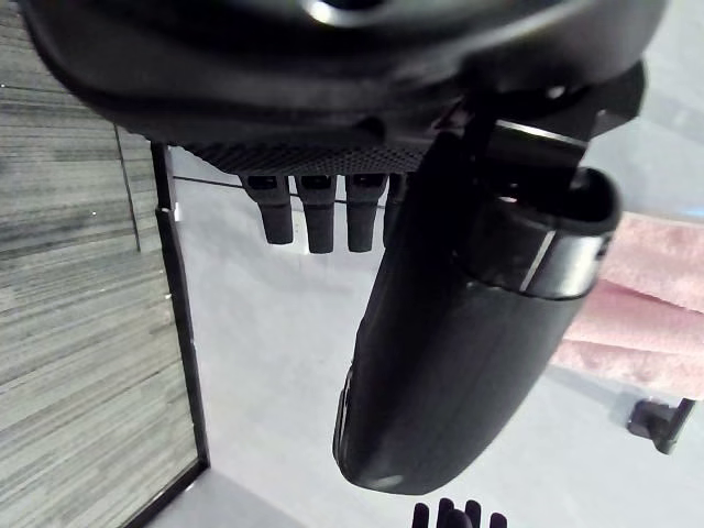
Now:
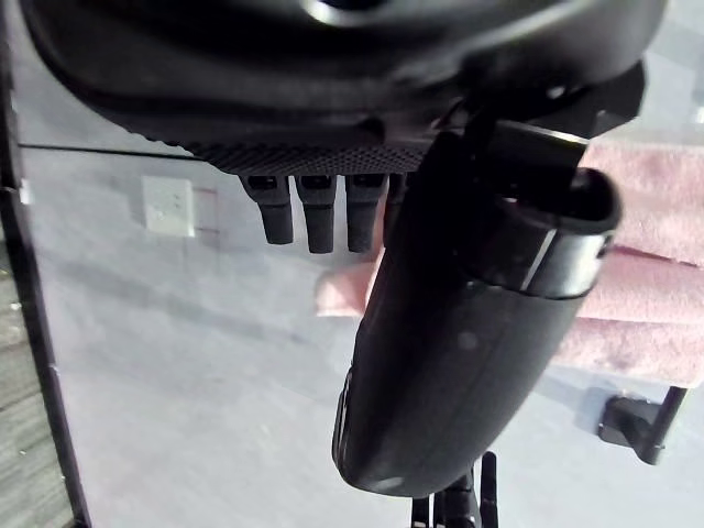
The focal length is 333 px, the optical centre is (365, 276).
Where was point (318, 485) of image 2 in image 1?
hidden
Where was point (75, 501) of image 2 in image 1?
[200, 443]
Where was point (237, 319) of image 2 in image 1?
[333, 305]
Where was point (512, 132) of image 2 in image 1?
on the gripper
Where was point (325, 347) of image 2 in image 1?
hidden
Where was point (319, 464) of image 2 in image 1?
hidden
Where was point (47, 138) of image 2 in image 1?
[196, 172]
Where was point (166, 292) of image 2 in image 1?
[280, 284]
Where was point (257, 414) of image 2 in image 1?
hidden
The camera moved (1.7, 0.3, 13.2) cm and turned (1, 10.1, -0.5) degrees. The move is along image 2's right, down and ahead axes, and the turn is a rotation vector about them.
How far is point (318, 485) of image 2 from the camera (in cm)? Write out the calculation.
In image 1: hidden, so can't triangulate
Depth ~ 56.8 cm
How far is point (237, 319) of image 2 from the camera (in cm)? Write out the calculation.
In image 1: (333, 305)
Lens distortion: small
Without the rotation = (333, 305) rotated by (-1, -10.1, 0.5) degrees = (272, 311)
Parallax in x = 272 - 237 = 35 px
Pixels from centre = 272 - 365 = -93 px
Depth = (focal length * move right - pixels from centre * move ahead) / parallax = (333 * 1.7 - (-93) * 13.2) / 35 = (566.1 - (-1227.6)) / 35 = 1793.7 / 35 = 51.2 cm
